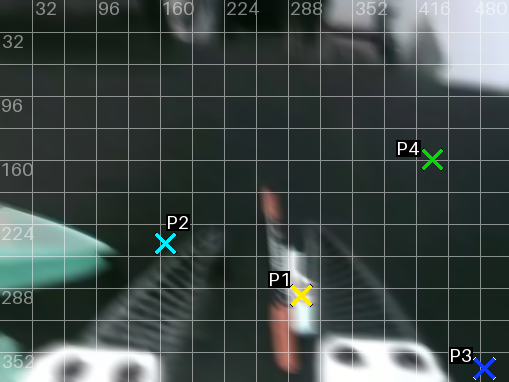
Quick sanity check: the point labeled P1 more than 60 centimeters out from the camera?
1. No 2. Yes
1
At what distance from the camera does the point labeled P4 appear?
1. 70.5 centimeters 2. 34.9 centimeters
2
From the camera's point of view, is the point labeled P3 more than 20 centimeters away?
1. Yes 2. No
1
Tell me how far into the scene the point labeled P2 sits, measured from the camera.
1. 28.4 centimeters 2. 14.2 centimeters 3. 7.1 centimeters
1
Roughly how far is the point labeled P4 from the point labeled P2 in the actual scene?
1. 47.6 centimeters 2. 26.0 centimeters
2
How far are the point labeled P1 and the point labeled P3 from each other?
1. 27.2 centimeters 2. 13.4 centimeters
2
